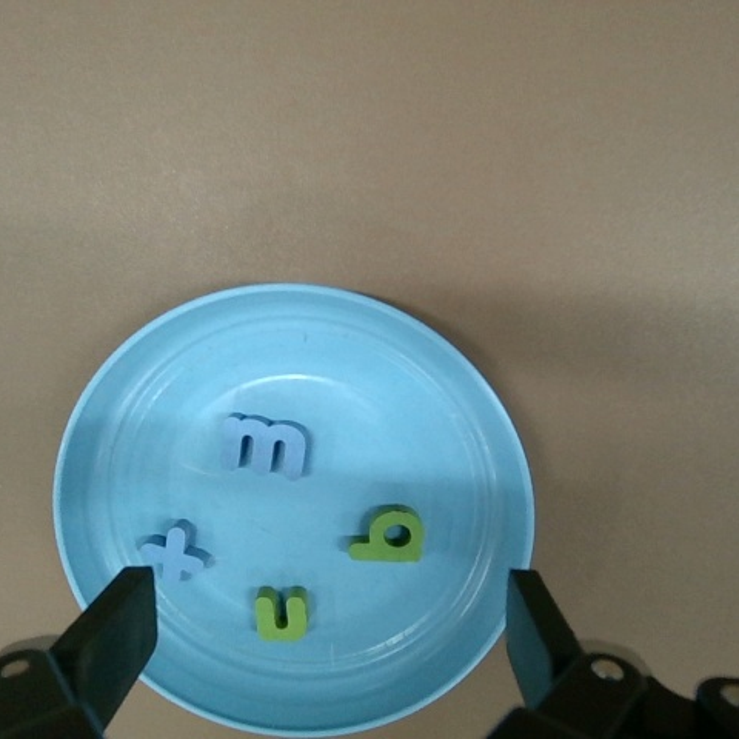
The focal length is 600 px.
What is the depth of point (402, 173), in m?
0.24
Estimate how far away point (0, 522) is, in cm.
27.8
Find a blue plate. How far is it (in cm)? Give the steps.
Location: (382, 419)
Edge pixels: (147, 326), (446, 690)
Size in pixels = √((446 - 147)² + (690 - 326)²) = 471 px
Physical size ≈ 19.7 cm
Depth = focal length · physical size / size in pixels = 600 · 19.7 / 471 = 25.1 cm
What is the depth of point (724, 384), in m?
0.26
